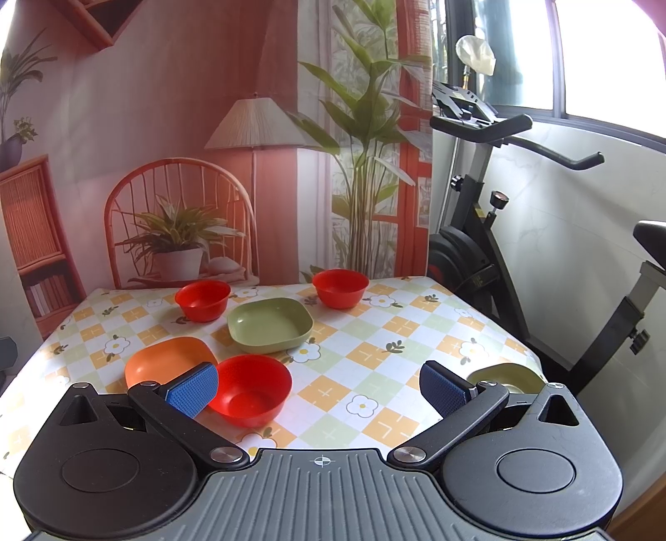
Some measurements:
true distance the point at x=433, y=93 to the point at x=100, y=244: 1029 millimetres
the point at x=222, y=68 vs the point at x=326, y=440 farther: The point at x=222, y=68
shallower of the point at x=433, y=93 and the point at x=361, y=358: The point at x=361, y=358
